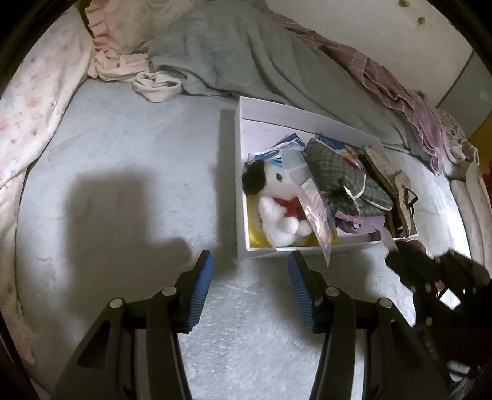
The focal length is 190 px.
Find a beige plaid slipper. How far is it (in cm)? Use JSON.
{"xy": [395, 181], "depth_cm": 18.0}
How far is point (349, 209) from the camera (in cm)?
16.7
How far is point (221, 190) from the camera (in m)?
0.19
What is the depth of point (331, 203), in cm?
17.5
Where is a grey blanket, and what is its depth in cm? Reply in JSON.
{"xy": [226, 49], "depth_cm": 20.3}
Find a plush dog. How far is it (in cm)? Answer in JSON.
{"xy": [284, 224], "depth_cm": 13.3}
